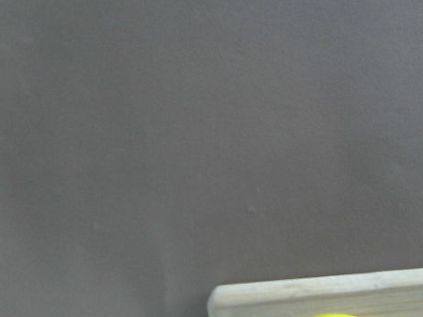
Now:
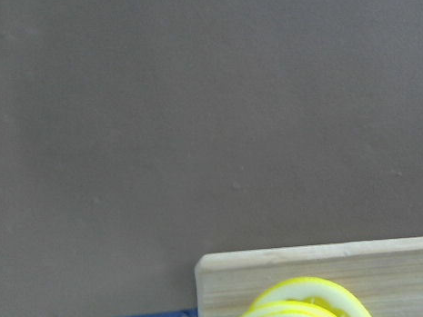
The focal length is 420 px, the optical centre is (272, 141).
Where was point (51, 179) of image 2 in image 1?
[47, 202]
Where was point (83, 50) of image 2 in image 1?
[83, 60]
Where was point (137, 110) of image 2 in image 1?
[143, 126]
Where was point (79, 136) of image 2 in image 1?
[78, 155]
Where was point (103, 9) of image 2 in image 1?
[105, 16]
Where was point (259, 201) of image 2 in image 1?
[277, 226]
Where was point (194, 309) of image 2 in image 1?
out of view
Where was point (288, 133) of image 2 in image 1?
[309, 151]
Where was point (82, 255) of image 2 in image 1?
[81, 287]
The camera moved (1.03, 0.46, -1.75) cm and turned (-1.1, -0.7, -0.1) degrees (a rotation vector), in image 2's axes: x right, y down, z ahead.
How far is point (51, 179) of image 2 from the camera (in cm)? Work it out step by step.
In image 1: (47, 202)
Lens distortion: small
With the camera's turn undone = (47, 202) rotated by (1.1, 0.7, 0.1) degrees = (54, 193)
Disparity in y = 193 - 179 = 14 px
Pixels from centre = 193 - 141 = 52 px
Depth = (focal length * move down - pixels from centre * move ahead) / disparity = (420 * 0.46 - 52 * (-1.75)) / 14 = (193.2 - (-91)) / 14 = 284.2 / 14 = 20.3 cm
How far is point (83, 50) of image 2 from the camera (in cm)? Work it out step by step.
In image 1: (83, 60)
Lens distortion: small
With the camera's turn undone = (83, 60) rotated by (1.1, 0.7, 0.1) degrees = (89, 52)
Disparity in x = 89 - 83 = 6 px, too small to triangulate
Depth: about 20.0 cm
